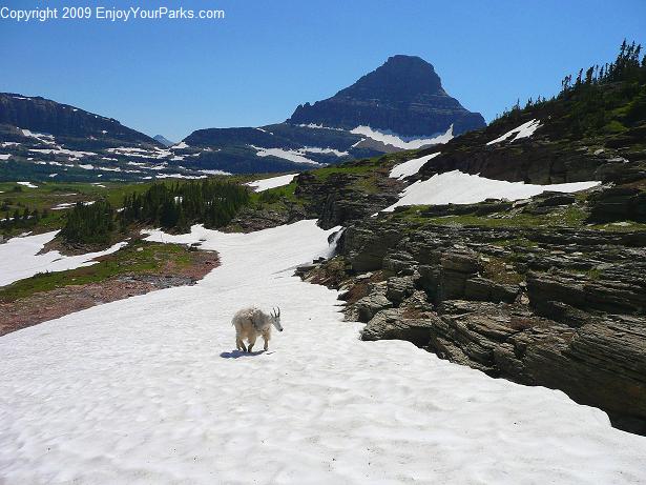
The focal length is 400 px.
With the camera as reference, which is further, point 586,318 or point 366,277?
point 366,277

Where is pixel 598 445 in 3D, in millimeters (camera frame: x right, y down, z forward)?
(5389, 3970, 7906)

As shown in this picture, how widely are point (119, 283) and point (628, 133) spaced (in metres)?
69.1

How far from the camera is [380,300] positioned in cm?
2256

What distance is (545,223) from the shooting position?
26.8 m

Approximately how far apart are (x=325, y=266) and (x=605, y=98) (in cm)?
6155

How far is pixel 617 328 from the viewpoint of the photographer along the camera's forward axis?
1087 centimetres

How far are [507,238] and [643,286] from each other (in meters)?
11.9

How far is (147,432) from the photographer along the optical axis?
34.1 ft

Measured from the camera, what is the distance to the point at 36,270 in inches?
2803

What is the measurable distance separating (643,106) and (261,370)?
2766 inches

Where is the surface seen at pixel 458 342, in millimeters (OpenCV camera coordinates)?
(4982, 3669, 14844)

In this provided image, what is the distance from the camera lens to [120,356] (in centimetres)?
1997

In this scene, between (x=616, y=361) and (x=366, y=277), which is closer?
(x=616, y=361)

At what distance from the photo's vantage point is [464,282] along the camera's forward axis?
18766 mm

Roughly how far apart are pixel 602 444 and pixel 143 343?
21.1m

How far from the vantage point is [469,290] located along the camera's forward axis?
1817cm

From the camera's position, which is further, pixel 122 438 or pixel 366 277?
pixel 366 277

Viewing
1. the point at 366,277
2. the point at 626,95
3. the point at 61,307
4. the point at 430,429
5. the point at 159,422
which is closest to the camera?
the point at 430,429

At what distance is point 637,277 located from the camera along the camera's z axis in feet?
42.1

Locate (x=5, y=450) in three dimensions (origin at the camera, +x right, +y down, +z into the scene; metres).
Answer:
(-8.16, 5.35, 10.38)

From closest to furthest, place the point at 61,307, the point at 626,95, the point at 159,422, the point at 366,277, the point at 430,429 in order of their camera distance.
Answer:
1. the point at 430,429
2. the point at 159,422
3. the point at 366,277
4. the point at 61,307
5. the point at 626,95

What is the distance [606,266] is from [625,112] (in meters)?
61.4
